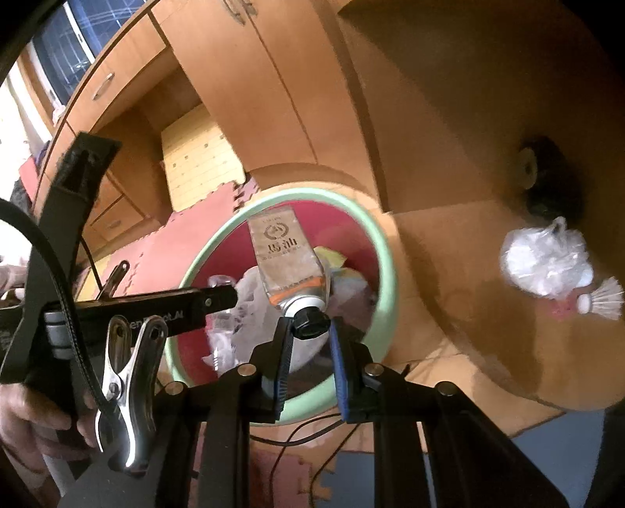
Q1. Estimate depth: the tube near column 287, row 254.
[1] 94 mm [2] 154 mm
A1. [2]

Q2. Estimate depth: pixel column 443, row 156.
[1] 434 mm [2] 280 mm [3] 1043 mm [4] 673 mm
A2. [2]

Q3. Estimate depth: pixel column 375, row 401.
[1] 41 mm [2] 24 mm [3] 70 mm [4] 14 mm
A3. [3]

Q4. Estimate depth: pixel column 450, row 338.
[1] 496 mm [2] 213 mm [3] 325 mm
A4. [3]

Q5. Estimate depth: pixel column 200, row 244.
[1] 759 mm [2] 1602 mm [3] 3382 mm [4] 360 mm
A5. [1]

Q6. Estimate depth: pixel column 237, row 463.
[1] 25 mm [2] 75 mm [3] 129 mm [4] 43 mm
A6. [4]

